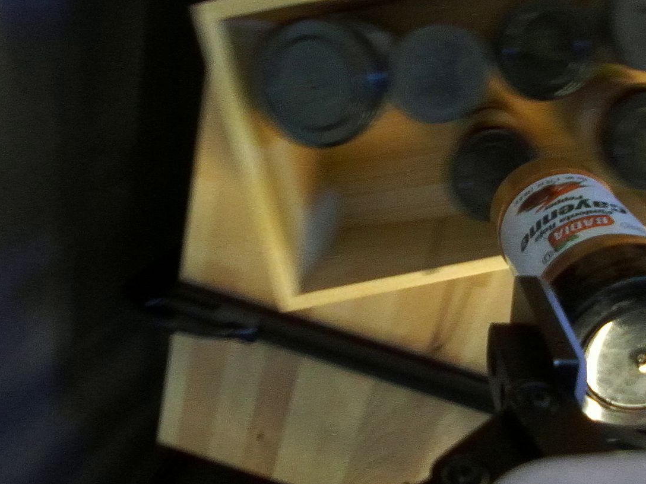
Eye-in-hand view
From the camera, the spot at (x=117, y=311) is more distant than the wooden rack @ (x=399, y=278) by 14.5 in.
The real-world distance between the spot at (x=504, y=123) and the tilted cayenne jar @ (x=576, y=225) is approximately 5.1 in.
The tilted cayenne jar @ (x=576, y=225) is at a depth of 6.9 in.
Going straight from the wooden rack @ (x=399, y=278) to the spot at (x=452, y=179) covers 2.3 in.
